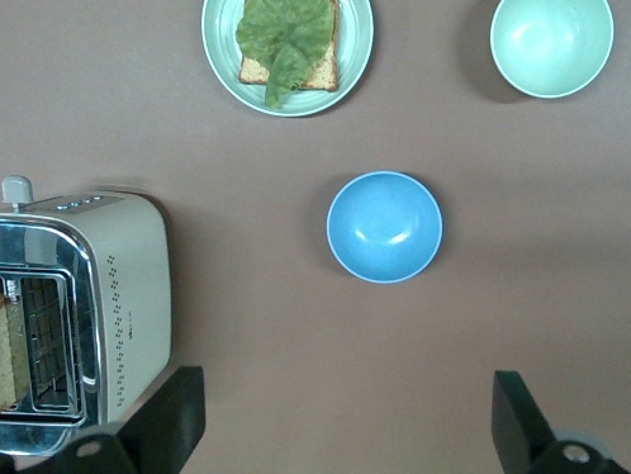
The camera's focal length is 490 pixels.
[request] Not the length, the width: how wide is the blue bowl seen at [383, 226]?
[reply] About 13.7 centimeters
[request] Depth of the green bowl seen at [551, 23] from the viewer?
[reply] About 57.6 centimeters
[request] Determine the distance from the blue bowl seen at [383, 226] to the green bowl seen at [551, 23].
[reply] About 31.6 centimeters
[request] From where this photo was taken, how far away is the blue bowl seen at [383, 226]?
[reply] About 62.7 centimeters
